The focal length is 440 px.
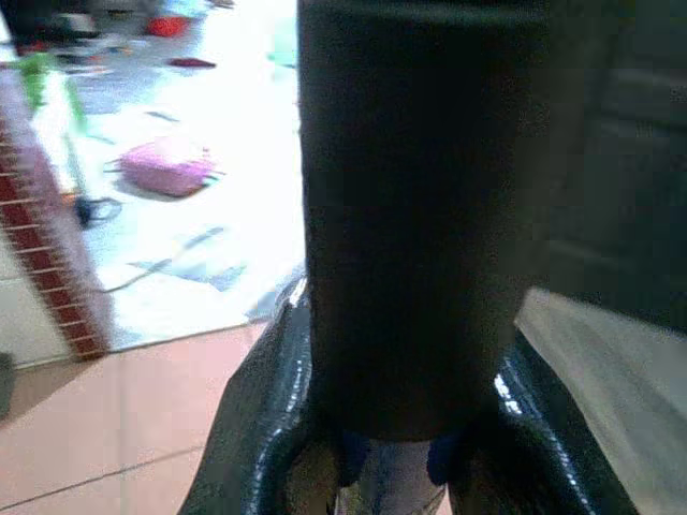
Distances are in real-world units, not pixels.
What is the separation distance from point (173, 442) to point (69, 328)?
31.8 centimetres

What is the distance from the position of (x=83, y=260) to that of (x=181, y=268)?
0.326 metres

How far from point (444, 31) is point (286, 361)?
47 mm

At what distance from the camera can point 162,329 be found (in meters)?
1.045

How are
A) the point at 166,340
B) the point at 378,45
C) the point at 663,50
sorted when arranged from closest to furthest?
the point at 378,45 < the point at 663,50 < the point at 166,340

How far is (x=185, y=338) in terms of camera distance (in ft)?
3.374

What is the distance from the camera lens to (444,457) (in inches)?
2.60

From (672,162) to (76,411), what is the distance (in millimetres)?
1311

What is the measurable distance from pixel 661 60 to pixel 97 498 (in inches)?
51.34

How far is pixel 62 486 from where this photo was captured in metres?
0.785

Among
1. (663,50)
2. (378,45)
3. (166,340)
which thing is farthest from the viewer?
(166,340)

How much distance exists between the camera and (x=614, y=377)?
1.004 metres

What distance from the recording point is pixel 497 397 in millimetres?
61

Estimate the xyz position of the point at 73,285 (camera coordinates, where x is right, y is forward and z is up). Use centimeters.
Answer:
(-51.6, 83.2, -6.6)

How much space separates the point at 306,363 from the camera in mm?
61

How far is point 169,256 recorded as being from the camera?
49.07 inches

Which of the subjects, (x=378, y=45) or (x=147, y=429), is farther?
(x=147, y=429)

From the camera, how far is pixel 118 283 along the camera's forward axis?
1.152m

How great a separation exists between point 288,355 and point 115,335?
109.7cm

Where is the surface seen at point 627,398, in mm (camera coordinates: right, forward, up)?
(631, 958, -326)

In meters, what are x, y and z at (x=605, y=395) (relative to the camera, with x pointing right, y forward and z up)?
(0.584, 0.959, -0.319)

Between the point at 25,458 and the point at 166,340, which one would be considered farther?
the point at 166,340

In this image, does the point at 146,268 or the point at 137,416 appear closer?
the point at 137,416
